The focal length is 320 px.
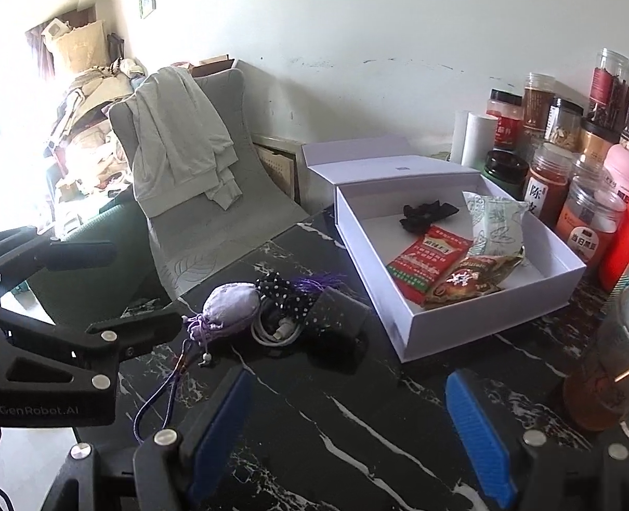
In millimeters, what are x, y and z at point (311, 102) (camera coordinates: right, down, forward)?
(-19, -455, 871)

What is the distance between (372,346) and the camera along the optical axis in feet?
0.91

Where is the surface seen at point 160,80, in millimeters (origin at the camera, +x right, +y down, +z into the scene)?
(-471, -531, 777)

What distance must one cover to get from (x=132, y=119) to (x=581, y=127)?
1.04 m

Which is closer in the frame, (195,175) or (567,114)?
(567,114)

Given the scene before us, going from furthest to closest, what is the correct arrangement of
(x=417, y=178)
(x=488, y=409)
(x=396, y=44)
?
1. (x=396, y=44)
2. (x=417, y=178)
3. (x=488, y=409)

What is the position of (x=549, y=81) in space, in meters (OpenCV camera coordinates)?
(0.380, -0.310, 0.372)

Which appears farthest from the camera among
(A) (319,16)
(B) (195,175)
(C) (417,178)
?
(B) (195,175)

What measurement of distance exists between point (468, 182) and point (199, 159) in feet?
2.45

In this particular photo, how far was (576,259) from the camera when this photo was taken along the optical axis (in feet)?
0.86

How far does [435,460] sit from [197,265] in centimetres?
76.8

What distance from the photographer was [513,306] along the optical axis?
250 mm

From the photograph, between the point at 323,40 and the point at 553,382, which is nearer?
the point at 553,382

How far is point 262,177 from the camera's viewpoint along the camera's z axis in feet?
3.36

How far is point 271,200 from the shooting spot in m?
1.01

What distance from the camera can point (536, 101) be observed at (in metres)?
0.40

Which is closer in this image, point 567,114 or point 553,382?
point 553,382

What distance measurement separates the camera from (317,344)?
0.917ft

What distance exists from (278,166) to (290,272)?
79.6 cm

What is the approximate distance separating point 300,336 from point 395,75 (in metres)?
0.64

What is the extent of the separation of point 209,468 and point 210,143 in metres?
0.96

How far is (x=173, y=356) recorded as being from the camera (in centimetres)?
28.2

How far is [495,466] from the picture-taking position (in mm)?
60
